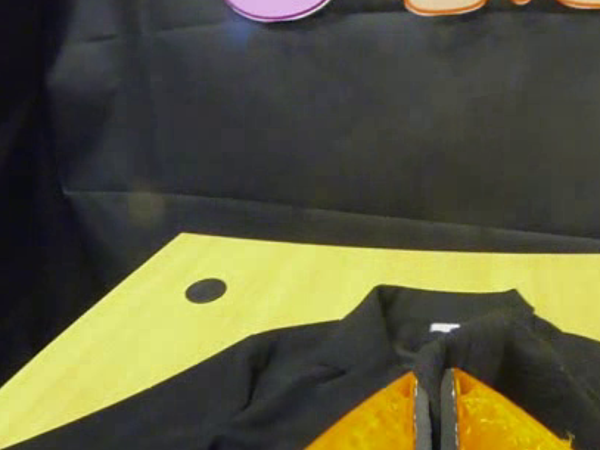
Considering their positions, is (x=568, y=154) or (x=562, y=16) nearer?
(x=562, y=16)

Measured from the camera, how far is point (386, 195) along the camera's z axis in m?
0.80

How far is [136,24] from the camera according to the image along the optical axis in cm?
89.9

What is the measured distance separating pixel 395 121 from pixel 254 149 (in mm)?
281

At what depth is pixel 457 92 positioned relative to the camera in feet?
2.18

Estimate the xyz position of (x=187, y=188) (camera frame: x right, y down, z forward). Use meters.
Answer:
(-0.241, -0.087, 1.015)

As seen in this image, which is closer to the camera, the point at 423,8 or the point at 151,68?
the point at 423,8

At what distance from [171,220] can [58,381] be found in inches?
25.39

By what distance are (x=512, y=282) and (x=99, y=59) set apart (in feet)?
3.14

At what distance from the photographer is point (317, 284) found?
610 mm

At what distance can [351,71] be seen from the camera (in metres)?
0.73

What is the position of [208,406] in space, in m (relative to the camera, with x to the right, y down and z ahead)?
(-0.093, 0.187, 0.419)

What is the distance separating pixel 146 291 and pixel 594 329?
562mm

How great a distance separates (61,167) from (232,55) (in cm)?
58.6

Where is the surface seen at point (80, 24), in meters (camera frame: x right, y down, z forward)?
(-0.532, -0.492, 0.942)

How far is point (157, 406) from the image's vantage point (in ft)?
1.37

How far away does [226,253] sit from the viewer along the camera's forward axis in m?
0.74

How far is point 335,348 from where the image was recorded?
1.526 ft

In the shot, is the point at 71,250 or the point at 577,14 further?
the point at 71,250

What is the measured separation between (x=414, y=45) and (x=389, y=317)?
45.0 cm

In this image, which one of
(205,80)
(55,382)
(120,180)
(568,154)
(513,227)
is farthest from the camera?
(120,180)

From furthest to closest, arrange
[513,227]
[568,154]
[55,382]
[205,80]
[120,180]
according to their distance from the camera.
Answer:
[120,180] → [205,80] → [513,227] → [568,154] → [55,382]

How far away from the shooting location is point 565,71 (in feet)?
1.87
